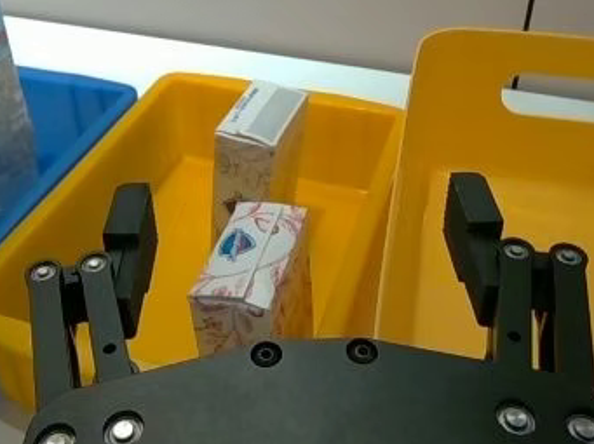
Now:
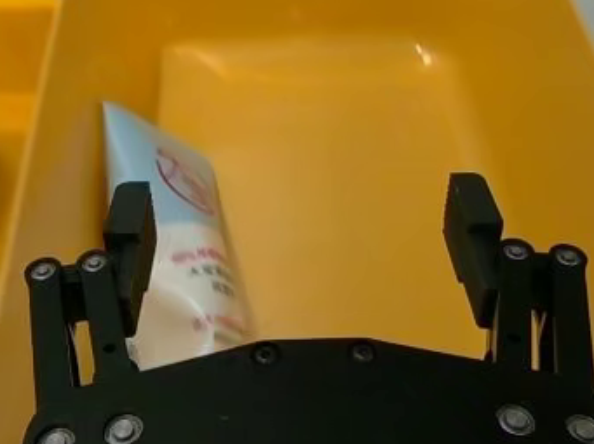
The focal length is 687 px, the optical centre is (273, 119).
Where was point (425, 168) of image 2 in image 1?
out of view
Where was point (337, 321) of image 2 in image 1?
hidden
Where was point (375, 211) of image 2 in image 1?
out of view
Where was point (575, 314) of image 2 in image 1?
on the gripper
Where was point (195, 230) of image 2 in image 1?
hidden
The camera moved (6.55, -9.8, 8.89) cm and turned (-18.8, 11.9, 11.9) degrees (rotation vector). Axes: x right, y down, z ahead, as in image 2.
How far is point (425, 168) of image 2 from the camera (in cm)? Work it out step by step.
In image 1: out of view, so can't triangulate
Depth by eye ≈ 36.3 cm
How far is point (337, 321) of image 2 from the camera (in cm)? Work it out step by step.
In image 1: hidden, so can't triangulate
Depth by eye ≈ 31.3 cm
